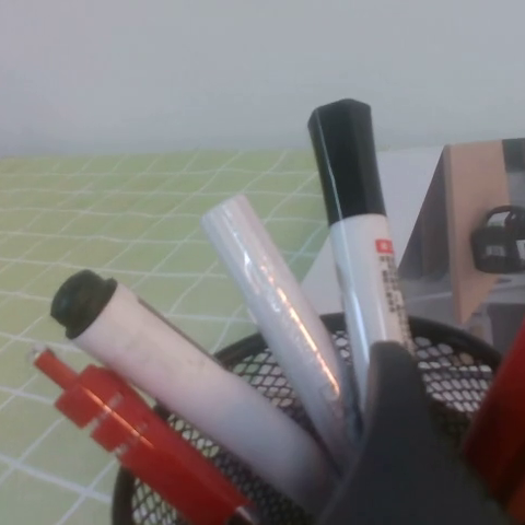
How much is the width of the black cap at (340, 128)? No need to be exact. Reply in plain English. The span of the black cap at (340, 128) from edge to edge is 14 millimetres.
What's your best estimate of how long the black cap at (340, 128) is? No need to be exact. Reply in plain English. From one end to the other, the black cap at (340, 128) is roughly 28 millimetres.
The red pen at (97, 398) and the black cap at (340, 128): which is further from the camera? Reply in plain English. Comparing how far the red pen at (97, 398) and the black cap at (340, 128) are from the camera, the farther is the black cap.
